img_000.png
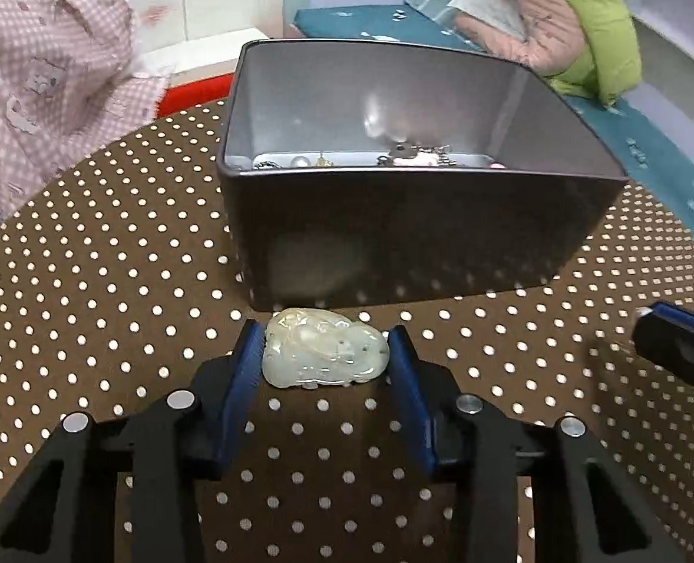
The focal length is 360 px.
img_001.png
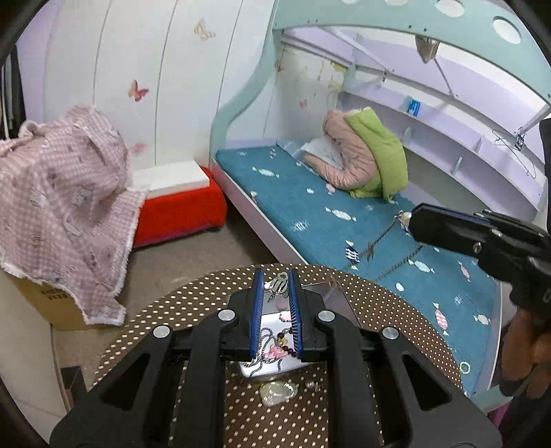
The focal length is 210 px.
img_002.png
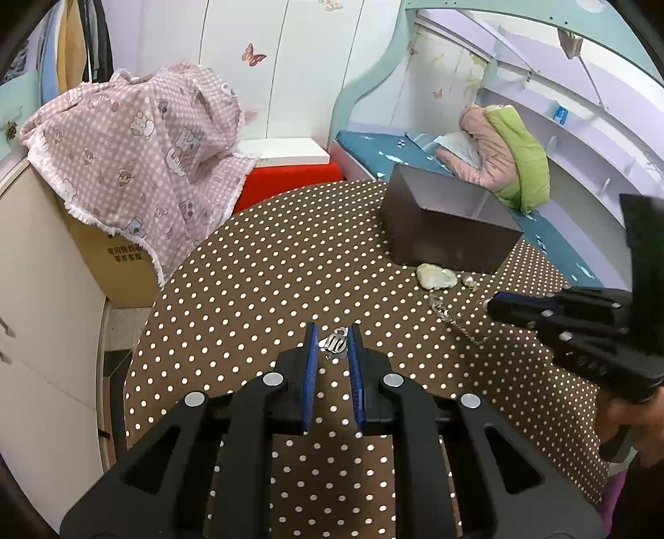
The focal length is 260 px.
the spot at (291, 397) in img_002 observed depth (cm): 7.0
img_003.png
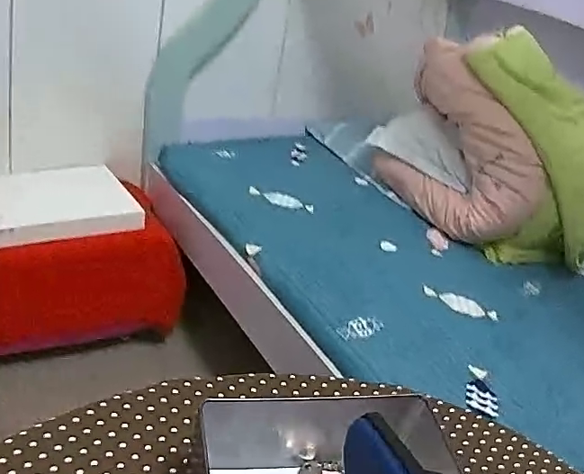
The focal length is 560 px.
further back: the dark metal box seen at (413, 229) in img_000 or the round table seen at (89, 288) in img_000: round table
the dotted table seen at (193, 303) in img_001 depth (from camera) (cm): 26.1
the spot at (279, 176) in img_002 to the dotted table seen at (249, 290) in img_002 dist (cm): 104.6
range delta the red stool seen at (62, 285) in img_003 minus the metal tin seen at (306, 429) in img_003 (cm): 85.4
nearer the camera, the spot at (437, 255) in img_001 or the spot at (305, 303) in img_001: spot at (305, 303) in img_001
